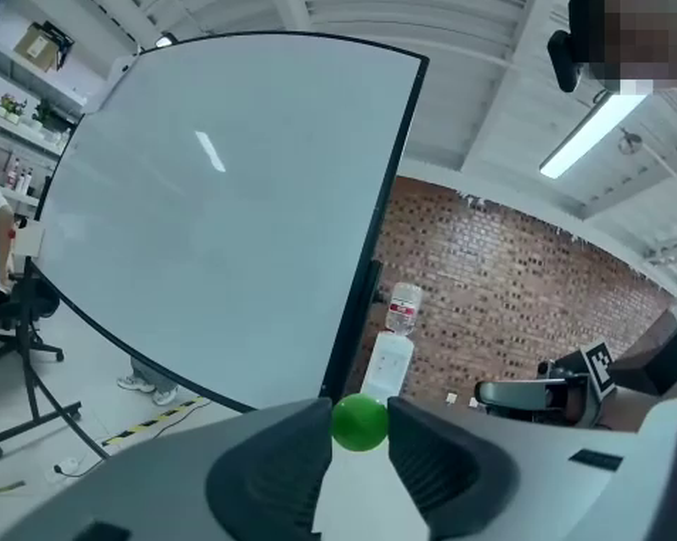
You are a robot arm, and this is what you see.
(1) Which lies at a shorter distance from the camera: point 372,401 or point 554,239?
Solution: Point 372,401.
(2) Any small green magnet in view? (Y/N)
Solution: Y.
(3) Camera distance of point 425,171? Measure in cm.
Solution: ~222 cm.
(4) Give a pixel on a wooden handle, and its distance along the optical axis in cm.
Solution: I don't see any wooden handle in this image.
